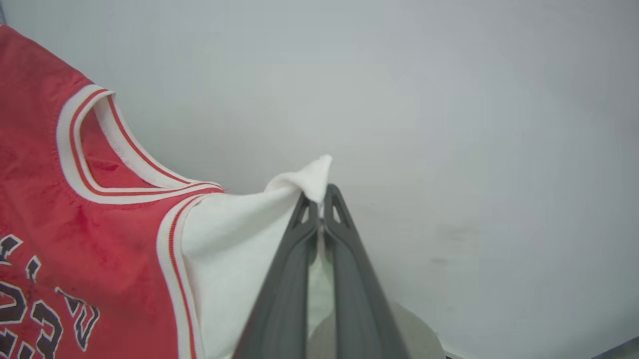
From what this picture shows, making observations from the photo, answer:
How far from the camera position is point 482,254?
22.83 inches

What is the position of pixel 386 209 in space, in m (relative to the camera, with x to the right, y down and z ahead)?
(0.164, 0.079, 0.591)

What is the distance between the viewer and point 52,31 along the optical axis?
61.4 cm

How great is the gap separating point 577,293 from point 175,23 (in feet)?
3.298

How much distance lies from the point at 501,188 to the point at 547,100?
0.183 m

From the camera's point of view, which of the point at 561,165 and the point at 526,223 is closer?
the point at 561,165

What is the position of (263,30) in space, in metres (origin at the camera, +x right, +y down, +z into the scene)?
(-0.111, -0.295, 0.487)

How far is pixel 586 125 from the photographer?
414 millimetres

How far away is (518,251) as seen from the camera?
1.813 feet

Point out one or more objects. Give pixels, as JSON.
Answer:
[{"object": "garment", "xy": [75, 199]}]

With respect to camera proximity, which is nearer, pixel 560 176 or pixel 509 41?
pixel 509 41

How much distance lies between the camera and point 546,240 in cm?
52.4

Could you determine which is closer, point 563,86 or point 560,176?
point 563,86

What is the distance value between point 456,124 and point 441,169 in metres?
0.098

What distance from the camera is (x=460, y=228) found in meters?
0.564

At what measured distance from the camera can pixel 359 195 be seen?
59.3 cm

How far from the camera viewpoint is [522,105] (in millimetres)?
430

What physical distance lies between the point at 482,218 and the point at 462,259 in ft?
0.415
